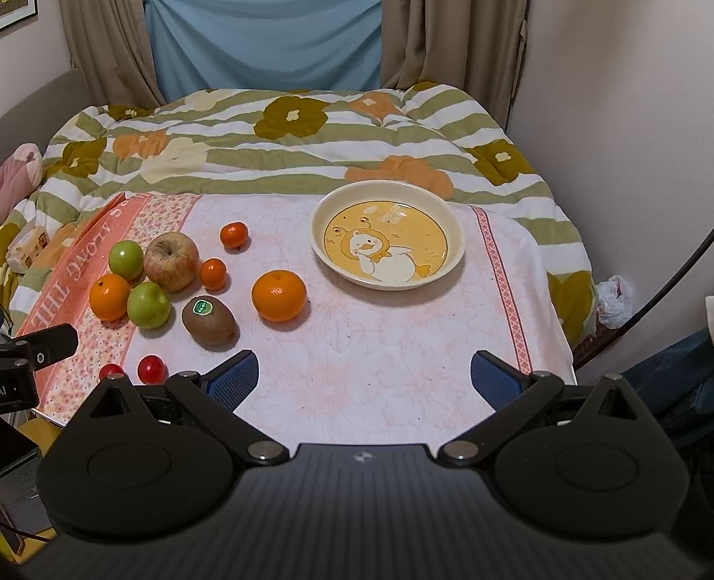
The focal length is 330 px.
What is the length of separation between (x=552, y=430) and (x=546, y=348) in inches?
12.57

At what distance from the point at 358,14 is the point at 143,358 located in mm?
1566

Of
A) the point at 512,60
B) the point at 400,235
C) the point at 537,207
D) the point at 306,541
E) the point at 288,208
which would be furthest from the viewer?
the point at 512,60

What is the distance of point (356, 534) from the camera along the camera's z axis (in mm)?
37

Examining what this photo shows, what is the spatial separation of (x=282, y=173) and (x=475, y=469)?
881 mm

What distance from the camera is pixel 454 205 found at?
0.51 metres

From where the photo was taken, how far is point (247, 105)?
106.8 centimetres

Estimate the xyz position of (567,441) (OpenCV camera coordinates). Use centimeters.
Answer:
(4.2, 3.4, 5.2)

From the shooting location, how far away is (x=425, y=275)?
0.40 meters

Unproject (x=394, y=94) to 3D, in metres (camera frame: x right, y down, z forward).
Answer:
(0.140, -0.765, 1.244)

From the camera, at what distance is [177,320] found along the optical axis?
1.145 feet

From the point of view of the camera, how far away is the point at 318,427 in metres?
0.28

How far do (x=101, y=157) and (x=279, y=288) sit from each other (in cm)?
106.5

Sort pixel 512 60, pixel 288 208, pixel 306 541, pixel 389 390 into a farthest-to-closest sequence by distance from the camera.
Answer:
pixel 512 60 > pixel 288 208 > pixel 389 390 > pixel 306 541

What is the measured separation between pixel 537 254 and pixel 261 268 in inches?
14.17

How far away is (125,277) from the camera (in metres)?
0.36

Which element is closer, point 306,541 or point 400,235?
point 306,541

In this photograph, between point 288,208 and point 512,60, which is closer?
point 288,208

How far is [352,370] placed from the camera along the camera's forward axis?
0.32 meters

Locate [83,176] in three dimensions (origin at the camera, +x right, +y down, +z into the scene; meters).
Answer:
(-0.943, -0.339, 0.794)

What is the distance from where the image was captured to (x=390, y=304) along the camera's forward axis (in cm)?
37.8

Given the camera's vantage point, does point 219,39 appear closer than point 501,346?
No

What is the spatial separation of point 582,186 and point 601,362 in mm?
581
